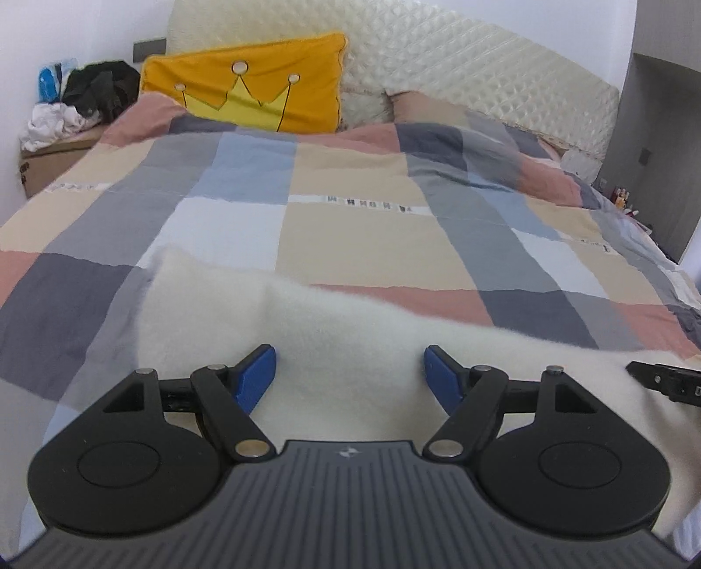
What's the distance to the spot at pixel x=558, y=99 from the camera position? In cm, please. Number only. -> 96.4
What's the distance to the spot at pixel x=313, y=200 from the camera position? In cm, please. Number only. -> 52.2
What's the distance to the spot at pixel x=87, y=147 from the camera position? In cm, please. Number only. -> 67.7
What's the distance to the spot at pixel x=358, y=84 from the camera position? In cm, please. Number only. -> 93.0
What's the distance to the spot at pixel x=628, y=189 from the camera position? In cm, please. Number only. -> 123.3
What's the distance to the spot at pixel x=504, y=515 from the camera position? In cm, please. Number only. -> 4.1
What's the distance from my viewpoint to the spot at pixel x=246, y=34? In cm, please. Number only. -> 80.5
